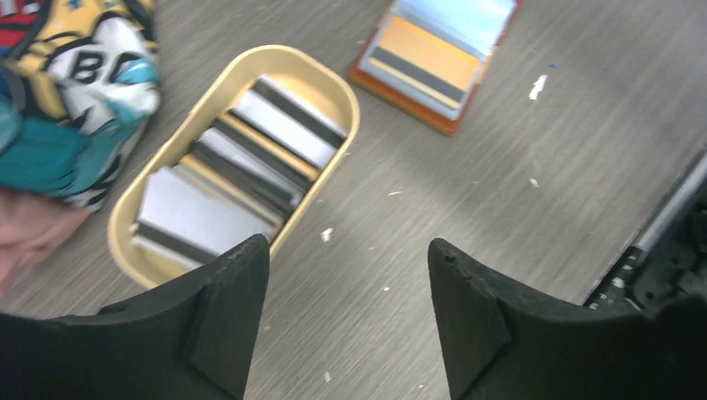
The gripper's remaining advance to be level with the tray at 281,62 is 175 mm.
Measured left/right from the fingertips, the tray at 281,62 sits 52 mm to the left.
